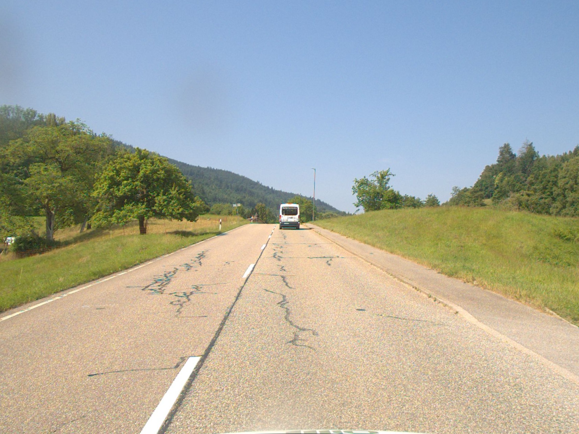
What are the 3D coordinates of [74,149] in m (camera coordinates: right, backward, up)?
(-20.85, -56.91, 6.25)

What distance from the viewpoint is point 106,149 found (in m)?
58.7

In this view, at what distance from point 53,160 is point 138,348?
57.7 metres

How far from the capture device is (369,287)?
12780 millimetres

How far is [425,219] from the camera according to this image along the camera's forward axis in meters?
31.7

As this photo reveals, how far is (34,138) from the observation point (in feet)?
182

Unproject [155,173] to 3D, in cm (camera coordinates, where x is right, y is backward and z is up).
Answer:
(-951, -4156, 295)

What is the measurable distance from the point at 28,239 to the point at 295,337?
52529 mm

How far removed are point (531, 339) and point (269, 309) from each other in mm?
4088

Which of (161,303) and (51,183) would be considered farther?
(51,183)

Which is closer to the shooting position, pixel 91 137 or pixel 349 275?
pixel 349 275

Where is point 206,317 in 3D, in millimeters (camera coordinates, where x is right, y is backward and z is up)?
(-1283, -9072, -1482)

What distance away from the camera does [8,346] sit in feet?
24.4

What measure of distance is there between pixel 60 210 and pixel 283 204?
21.5m

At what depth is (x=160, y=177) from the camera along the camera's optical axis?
135ft

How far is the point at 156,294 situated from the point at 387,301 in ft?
15.4

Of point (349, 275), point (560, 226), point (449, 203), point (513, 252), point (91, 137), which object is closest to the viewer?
point (349, 275)

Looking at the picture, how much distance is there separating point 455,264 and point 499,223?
14.3 meters

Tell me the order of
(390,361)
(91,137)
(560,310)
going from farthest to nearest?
1. (91,137)
2. (560,310)
3. (390,361)

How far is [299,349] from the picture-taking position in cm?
689

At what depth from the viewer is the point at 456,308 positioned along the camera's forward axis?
973 centimetres

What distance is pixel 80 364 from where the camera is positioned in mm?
6426

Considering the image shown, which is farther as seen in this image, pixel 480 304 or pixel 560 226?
pixel 560 226
